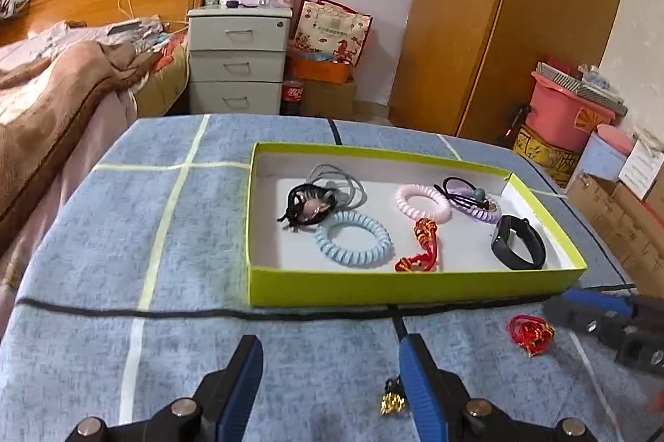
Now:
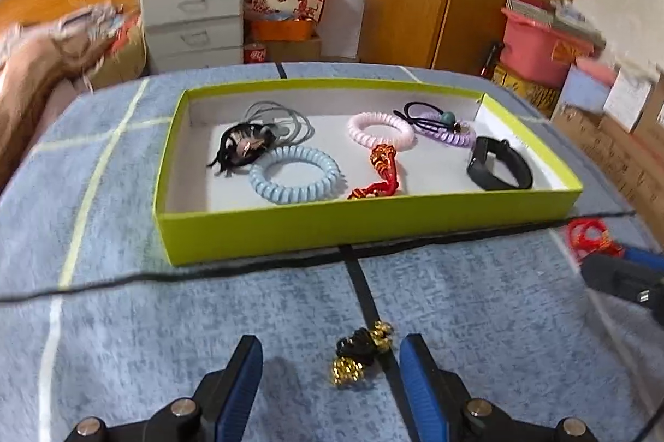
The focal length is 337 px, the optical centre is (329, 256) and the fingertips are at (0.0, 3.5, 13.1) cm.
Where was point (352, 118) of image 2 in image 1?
[399, 188]
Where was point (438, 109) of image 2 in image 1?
[472, 185]
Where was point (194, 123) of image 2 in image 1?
[261, 173]
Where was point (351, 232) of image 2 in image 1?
[399, 295]
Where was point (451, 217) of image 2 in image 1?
[477, 289]
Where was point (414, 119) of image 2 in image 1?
[451, 194]
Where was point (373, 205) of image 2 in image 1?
[418, 277]
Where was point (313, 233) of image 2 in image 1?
[369, 293]
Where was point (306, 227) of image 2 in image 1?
[364, 288]
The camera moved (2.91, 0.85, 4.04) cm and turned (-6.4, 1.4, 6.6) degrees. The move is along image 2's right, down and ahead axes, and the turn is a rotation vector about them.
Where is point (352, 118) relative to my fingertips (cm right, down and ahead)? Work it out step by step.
Same point in image 1: (399, 188)
Lens distortion: small
Corrected for the turn = (399, 188) rotated by (6.4, -1.4, -6.6) degrees = (382, 141)
Disparity in x = 382 − 352 = 30 px
Pixels from centre = 382 − 329 = 53 px
Depth = (focal length × move right − pixels from centre × move ahead) / disparity = (337 × 2.91 − 53 × 4.04) / 30 = (980.67 − 214.12) / 30 = 766.55 / 30 = 25.6 cm
Right of the camera ≈ 1.9 cm
Down from the camera ≈ -11.2 cm
From the fingertips = (right, down, depth) − fingertips = (1.9, -11.2, 25.6) − (0.0, 3.5, 13.1) = (1.9, -14.7, 12.5) cm
Is that point where the fingertips would close? no
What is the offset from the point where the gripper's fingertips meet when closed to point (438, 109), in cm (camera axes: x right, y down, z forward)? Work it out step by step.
Same point in image 1: (472, 185)
Lens distortion: too large to triangulate
Depth by eye ≈ 27.5 cm
Right of the camera ≈ 10.0 cm
Down from the camera ≈ -13.4 cm
From the fingertips = (right, down, depth) − fingertips = (10.0, -13.4, 27.5) − (0.0, 3.5, 13.1) = (10.0, -16.9, 14.4) cm
Is that point where the fingertips would close? no
